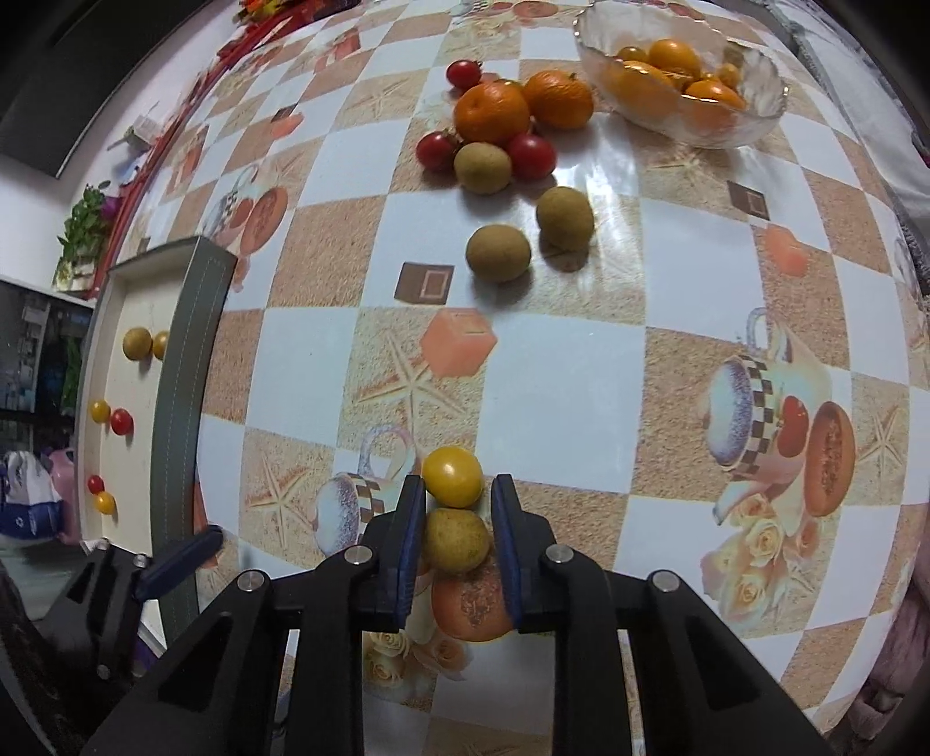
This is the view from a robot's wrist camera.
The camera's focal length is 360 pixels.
From the image, the width of the yellow tomato at 453,474 is estimated at 0.8 inches.
The distance of the yellow tomato at 453,474 from the small brown-green fruit at 455,539 is about 0.9 inches.
